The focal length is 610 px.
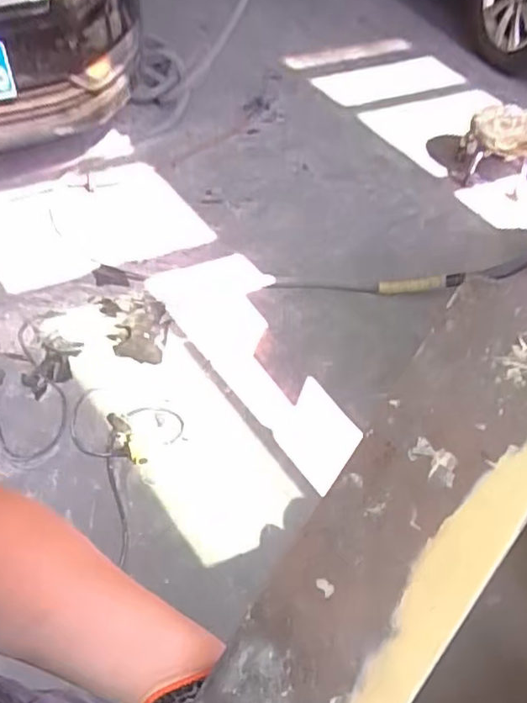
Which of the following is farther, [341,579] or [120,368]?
[120,368]

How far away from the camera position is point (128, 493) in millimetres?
1433

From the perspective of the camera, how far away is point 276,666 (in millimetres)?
277

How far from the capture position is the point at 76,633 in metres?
0.306

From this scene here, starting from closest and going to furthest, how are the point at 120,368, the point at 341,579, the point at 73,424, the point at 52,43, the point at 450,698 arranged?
the point at 341,579, the point at 450,698, the point at 73,424, the point at 120,368, the point at 52,43

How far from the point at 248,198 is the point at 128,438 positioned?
1044 mm

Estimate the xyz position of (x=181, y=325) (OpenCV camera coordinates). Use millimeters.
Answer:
(-236, -42, 1898)

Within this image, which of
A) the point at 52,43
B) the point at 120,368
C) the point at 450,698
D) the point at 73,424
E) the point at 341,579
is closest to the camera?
the point at 341,579

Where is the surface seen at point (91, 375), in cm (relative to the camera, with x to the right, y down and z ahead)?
(-46.9, 9.2, 173.0)

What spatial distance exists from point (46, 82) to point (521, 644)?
2.223 meters

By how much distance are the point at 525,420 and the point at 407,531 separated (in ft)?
0.257

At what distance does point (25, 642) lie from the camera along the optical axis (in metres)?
0.310

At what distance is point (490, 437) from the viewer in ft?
0.984

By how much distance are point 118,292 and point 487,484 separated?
5.767 ft

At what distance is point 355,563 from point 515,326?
14.5cm

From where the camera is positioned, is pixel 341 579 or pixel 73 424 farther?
pixel 73 424

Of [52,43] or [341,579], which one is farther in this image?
[52,43]

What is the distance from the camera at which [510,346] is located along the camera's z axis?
324 mm

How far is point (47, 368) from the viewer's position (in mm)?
1775

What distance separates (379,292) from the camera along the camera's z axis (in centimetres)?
194.8

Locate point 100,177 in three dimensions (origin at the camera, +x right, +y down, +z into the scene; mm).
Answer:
(-551, -523, 2375)

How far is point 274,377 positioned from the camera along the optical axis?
1.700 m

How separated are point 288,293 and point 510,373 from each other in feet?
5.439
